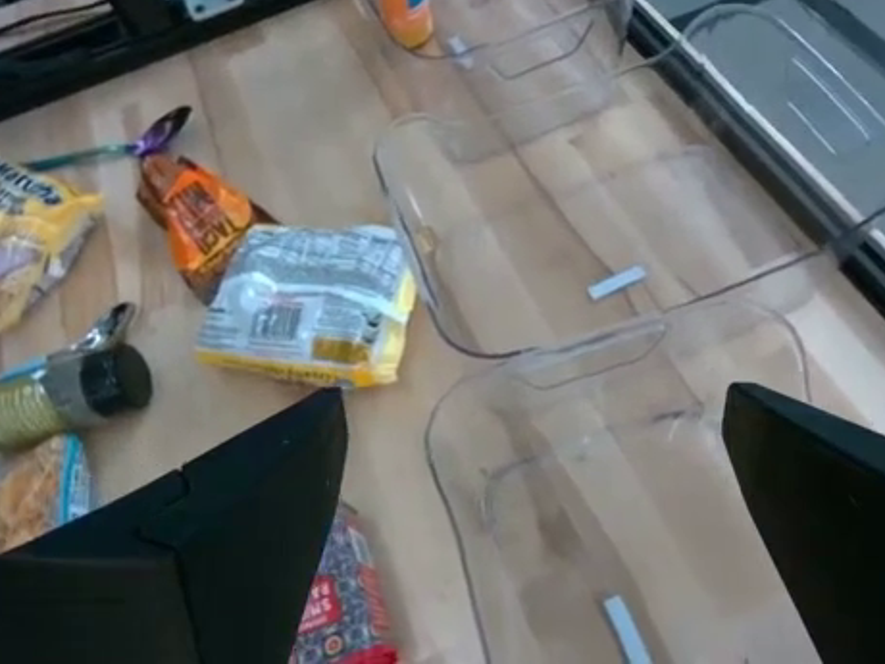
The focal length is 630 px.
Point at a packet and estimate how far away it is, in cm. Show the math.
Pixel: (308, 310)
Endpoints: (224, 281), (407, 317)
Apparent size = sqrt((407 - 224)^2 + (317 - 281)^2) = 187 px
Real size: about 12.0 cm
Distance = focal length * real size / apparent size = 630 * 12.0 / 187 = 40.4 cm
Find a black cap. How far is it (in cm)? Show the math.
Pixel: (116, 376)
Endpoints: (107, 351), (124, 410)
Apparent size = sqrt((124 - 107)^2 + (410 - 351)^2) = 61 px
Real size: about 3.8 cm
Distance = focal length * real size / apparent size = 630 * 3.8 / 61 = 39.2 cm
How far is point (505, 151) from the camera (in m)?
0.481
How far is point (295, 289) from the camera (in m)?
0.390
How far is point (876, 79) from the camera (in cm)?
158.0
